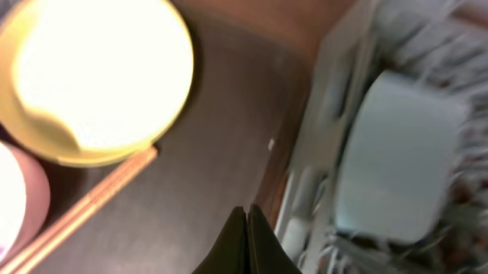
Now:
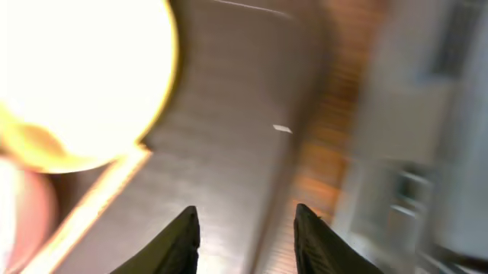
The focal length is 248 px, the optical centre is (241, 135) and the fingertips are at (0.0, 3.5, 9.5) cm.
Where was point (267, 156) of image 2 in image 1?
[257, 169]
